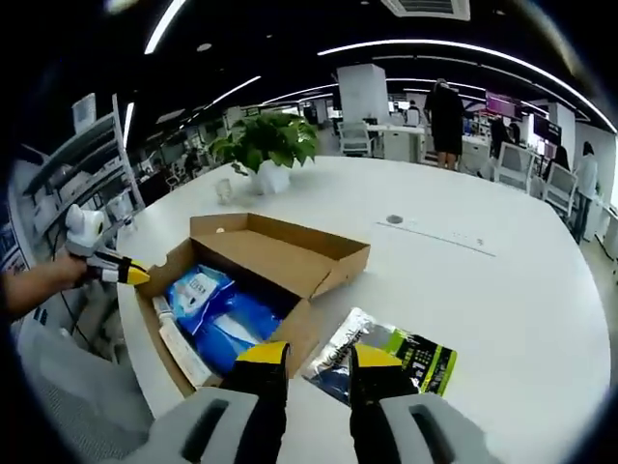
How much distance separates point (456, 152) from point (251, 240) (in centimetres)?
272.3

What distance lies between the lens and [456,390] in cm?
15.2

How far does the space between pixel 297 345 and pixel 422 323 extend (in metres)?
0.169

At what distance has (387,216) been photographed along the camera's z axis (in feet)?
1.562

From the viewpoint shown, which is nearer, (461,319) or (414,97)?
(461,319)

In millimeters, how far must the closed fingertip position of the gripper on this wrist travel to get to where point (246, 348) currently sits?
113

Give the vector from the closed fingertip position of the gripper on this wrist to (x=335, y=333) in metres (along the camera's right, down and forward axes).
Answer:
(0.012, 0.057, 0.125)

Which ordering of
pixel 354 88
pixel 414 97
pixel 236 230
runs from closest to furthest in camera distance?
pixel 236 230, pixel 354 88, pixel 414 97

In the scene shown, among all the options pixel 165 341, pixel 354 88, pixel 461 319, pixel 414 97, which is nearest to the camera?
pixel 165 341

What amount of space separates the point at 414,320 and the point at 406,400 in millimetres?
226

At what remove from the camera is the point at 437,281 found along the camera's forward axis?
291mm

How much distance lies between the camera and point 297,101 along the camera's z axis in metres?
5.156

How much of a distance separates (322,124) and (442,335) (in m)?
6.330

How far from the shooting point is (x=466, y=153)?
199.9 cm

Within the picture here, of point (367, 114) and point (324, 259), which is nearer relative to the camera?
point (324, 259)

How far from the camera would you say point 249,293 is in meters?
0.259

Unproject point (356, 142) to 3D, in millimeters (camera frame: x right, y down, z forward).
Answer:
(617, -1675, 2873)

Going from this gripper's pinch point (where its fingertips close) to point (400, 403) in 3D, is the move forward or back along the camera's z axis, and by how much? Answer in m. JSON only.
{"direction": "back", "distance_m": 0.078}

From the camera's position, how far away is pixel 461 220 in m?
0.420

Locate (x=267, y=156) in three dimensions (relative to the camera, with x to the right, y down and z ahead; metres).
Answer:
(-0.155, -0.290, 0.579)

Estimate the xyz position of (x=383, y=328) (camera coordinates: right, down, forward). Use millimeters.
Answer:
(88, 105, 247)

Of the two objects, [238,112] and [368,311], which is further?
[238,112]

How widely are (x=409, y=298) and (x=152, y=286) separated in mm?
446

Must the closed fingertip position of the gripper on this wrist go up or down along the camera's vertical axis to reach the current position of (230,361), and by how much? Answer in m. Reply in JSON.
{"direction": "down", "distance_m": 0.063}

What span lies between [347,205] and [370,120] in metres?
4.884

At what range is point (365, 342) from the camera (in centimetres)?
23.5

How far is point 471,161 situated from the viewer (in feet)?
6.628
